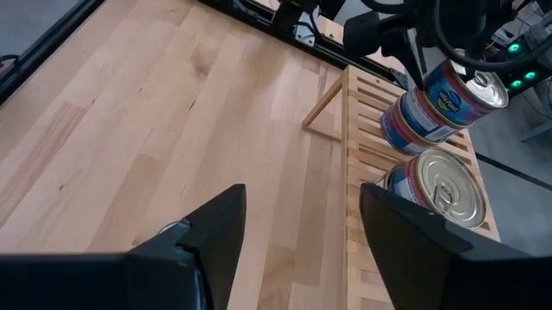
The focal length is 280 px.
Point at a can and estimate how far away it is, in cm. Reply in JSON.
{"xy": [432, 181], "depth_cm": 28.9}
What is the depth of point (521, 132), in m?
2.745
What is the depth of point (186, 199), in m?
0.429
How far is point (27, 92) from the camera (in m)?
0.414
